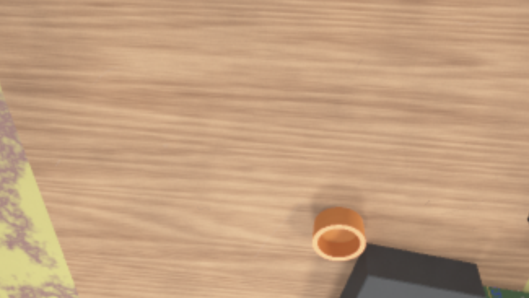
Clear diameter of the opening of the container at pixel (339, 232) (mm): 27
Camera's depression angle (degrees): 52
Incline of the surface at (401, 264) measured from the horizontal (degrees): 90
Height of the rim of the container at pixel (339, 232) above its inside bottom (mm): 12
